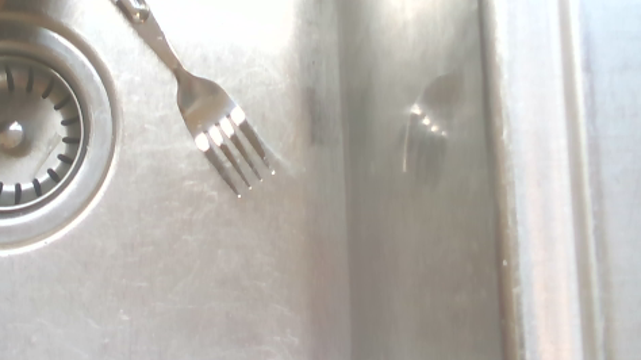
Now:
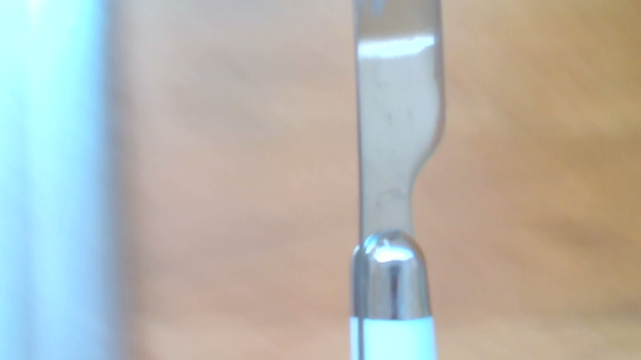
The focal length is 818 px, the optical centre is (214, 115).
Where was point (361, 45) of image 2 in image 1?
out of view
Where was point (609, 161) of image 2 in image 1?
out of view
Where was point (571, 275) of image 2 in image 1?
out of view
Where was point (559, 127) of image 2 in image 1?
out of view
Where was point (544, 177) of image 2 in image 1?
out of view
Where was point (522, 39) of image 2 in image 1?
out of view
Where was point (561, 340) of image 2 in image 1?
out of view
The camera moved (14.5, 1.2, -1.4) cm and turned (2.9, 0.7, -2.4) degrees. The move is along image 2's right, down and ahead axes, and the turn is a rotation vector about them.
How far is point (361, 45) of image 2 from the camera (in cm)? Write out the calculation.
In image 1: out of view, so can't triangulate
Depth ≈ 21.8 cm
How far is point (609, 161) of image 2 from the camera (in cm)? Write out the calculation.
In image 1: out of view, so can't triangulate
Depth ≈ 21.4 cm
